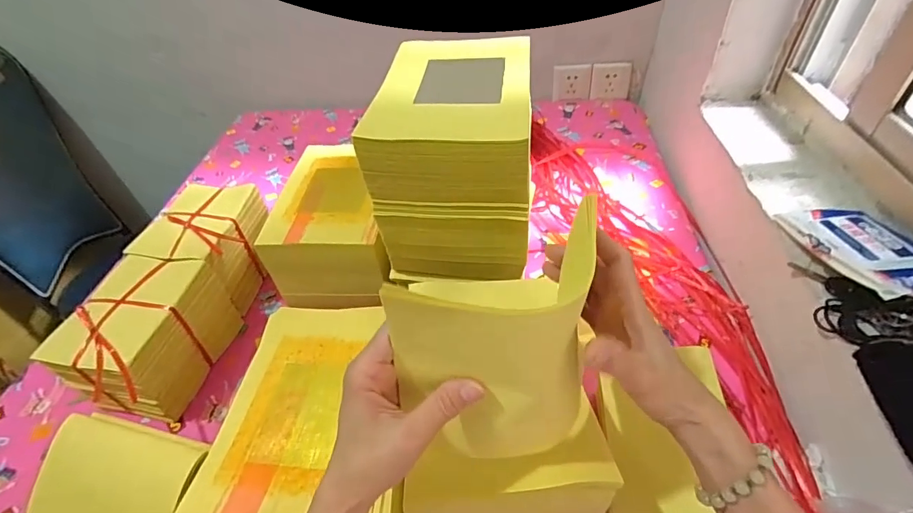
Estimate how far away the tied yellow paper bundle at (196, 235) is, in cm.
67.8
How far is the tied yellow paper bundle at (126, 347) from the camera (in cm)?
56.9
